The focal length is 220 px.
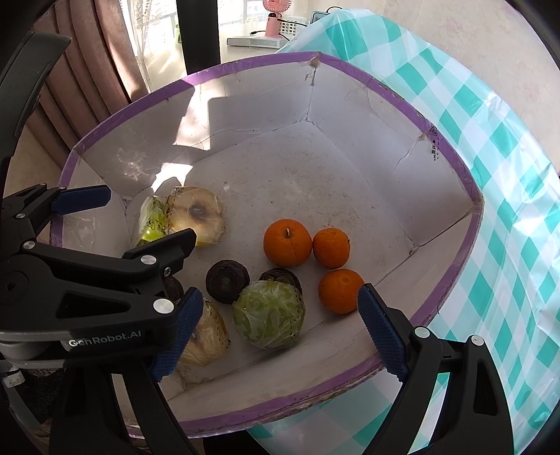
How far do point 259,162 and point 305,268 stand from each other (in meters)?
0.143

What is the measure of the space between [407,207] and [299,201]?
0.126 metres

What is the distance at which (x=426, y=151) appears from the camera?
0.165 m

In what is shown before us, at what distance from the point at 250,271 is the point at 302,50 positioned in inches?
10.65

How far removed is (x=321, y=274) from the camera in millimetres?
209

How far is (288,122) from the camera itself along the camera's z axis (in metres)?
0.284

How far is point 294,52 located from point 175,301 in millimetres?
292

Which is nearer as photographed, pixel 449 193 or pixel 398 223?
pixel 449 193

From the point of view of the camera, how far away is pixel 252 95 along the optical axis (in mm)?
219

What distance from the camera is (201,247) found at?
215 millimetres

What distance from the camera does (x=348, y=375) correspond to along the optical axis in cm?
8.0

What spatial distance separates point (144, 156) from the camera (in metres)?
0.204

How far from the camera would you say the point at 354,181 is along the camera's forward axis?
254 mm

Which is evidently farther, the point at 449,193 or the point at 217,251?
the point at 217,251

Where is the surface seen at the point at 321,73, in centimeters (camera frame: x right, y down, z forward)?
(5.0, -19.7, 21.2)

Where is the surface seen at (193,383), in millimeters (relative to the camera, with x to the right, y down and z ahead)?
(-85, 145, 158)

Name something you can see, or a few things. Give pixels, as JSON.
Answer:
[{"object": "teal checked cloth", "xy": [507, 196]}]

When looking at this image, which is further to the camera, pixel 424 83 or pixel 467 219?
pixel 424 83
